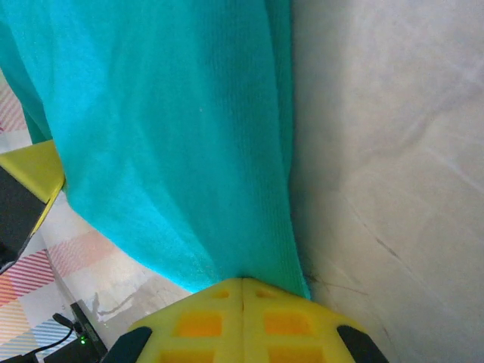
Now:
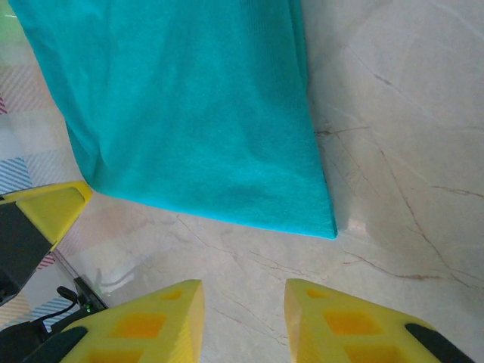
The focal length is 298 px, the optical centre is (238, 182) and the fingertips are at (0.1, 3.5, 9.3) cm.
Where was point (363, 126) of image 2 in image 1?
[359, 290]
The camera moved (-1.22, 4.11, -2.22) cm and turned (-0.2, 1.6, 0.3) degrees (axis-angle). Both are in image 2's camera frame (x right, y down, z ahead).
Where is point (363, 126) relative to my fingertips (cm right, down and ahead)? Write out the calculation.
Match in image 1: (359, 290)
Lens distortion: small
Corrected for the turn = (359, 290) rotated by (0.2, -1.6, -0.3) degrees = (350, 287)
Shift in y = 287 − 126 = 161 px
Pixels from centre = 287 − 182 = 105 px
Depth = (focal length × move down − pixels from centre × move ahead) / shift = (298 × 4.11 − 105 × (-2.22)) / 161 = (1224.78 − (-233.1)) / 161 = 1457.88 / 161 = 9.1 cm
Right of the camera = (x − centre x) × depth / focal length = (363 − 238) × 9.1 / 298 = 3.8 cm
Down from the camera = (y − centre y) × depth / focal length = (126 − 182) × 9.1 / 298 = -1.7 cm
From the fingertips = (right, down, depth) − fingertips = (3.8, -1.7, 9.1) − (0.1, 3.5, 9.3) = (3.7, -5.2, -0.2) cm
If I closed now, would that point be between the fingertips? no
